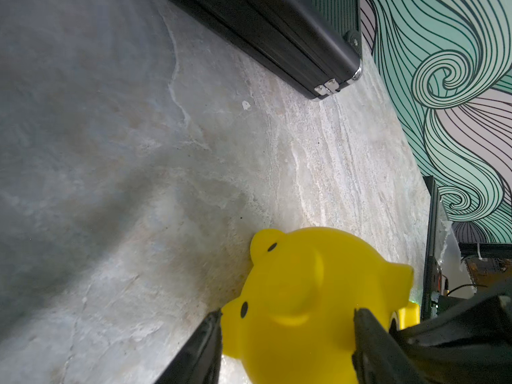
the black case at pixel (x=281, y=36) offset from the gripper tips along pointing direction:
153 millimeters
the black case at pixel (x=281, y=36) sideways correction:
3 millimeters left
wrist frame vert delta from the gripper axis to the black case at pixel (x=281, y=36):
109 millimeters up
